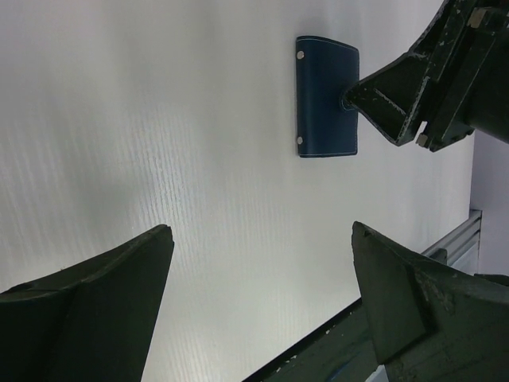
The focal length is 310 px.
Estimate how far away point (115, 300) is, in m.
0.092
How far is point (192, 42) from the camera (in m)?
0.209
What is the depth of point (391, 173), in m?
0.406
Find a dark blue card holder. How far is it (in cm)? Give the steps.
Location: (328, 63)
Opposite edges: (327, 39), (327, 156)
Size in pixels = 156 - 39 = 117 px
Real size ≈ 10.1 cm
Distance = focal length * real size / size in pixels = 310 * 10.1 / 117 = 26.8 cm
